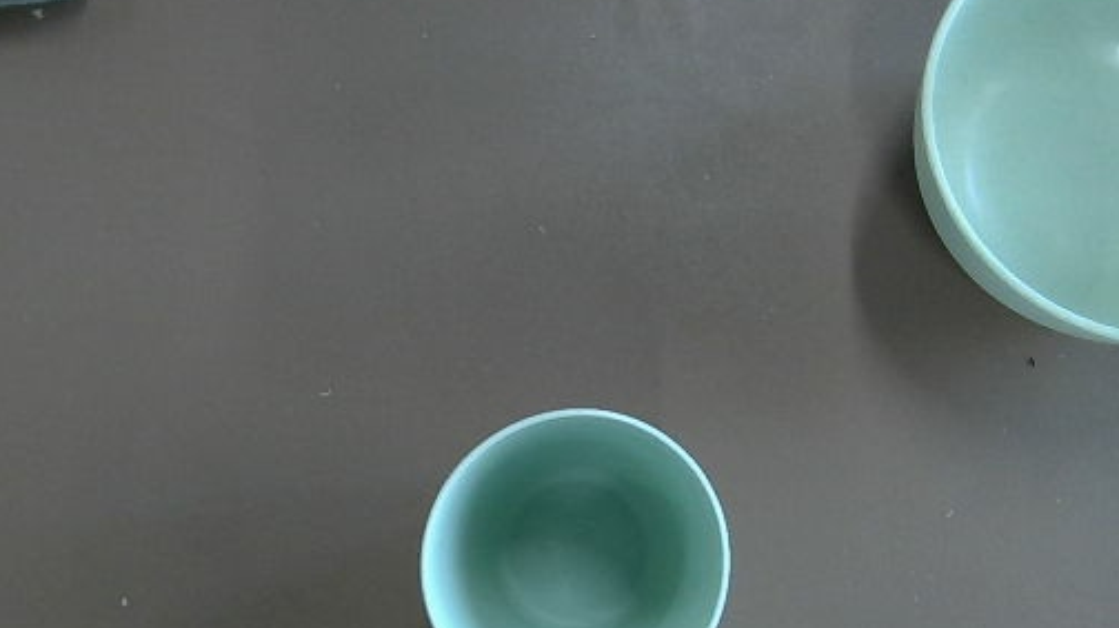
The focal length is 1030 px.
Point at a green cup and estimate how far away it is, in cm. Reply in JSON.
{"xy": [576, 558], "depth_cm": 33.4}
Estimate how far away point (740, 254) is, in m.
0.349
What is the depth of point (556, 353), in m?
0.346
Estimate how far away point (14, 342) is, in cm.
34.9
